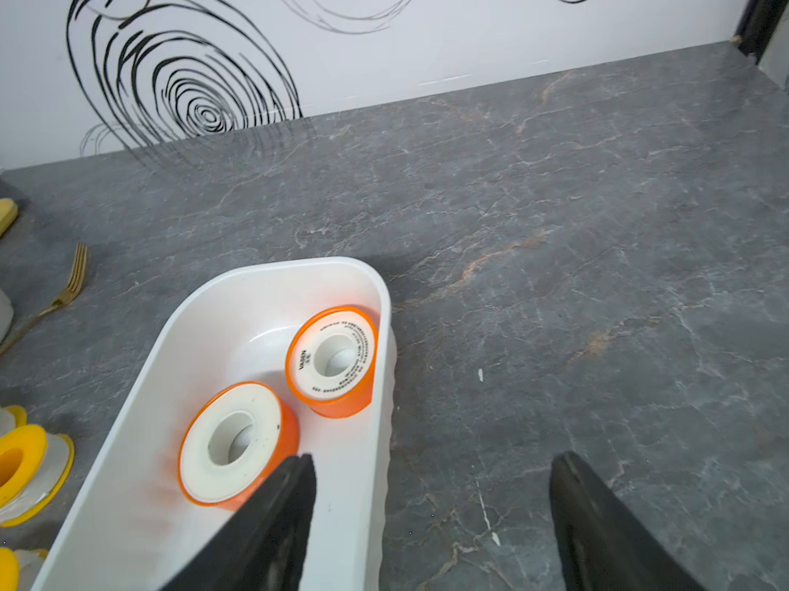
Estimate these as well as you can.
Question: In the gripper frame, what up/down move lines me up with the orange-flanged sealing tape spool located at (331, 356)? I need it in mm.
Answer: You'd move 91 millimetres down.

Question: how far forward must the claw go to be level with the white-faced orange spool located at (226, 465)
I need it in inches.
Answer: 3.4 inches forward.

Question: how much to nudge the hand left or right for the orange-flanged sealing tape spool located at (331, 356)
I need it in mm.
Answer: 76 millimetres to the left or so.

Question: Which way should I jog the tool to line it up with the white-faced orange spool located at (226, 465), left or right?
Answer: Hmm, left.

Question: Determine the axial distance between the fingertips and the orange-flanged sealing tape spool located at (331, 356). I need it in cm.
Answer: About 15.1 centimetres along the axis.

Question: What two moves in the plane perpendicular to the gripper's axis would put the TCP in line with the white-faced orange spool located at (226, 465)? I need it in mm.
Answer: The gripper should go 128 millimetres to the left and 118 millimetres down.

